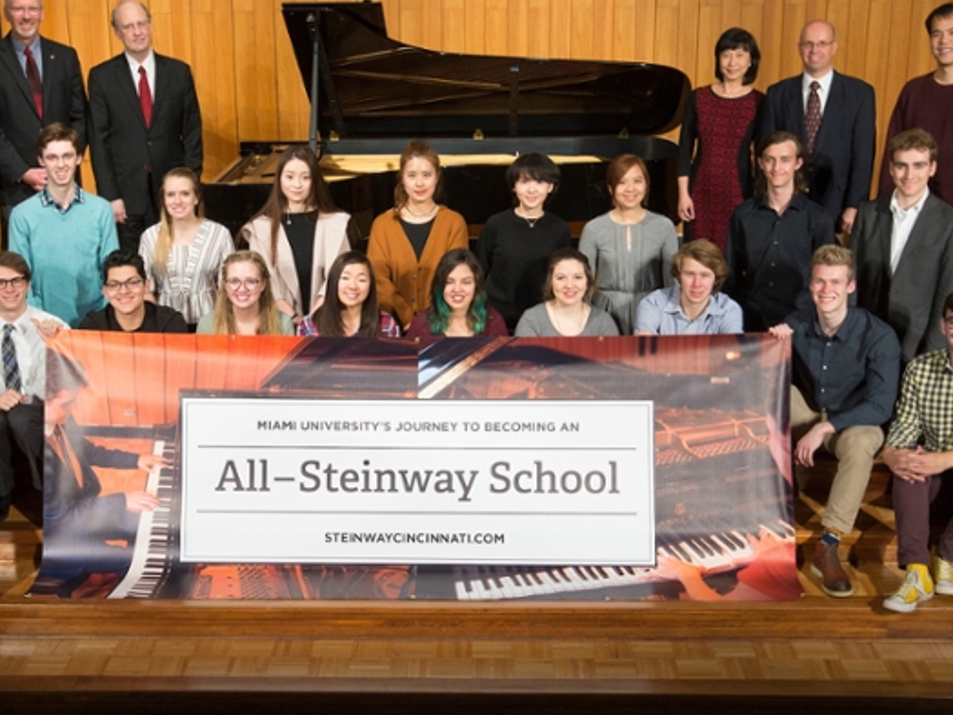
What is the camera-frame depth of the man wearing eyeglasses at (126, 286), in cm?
427.0
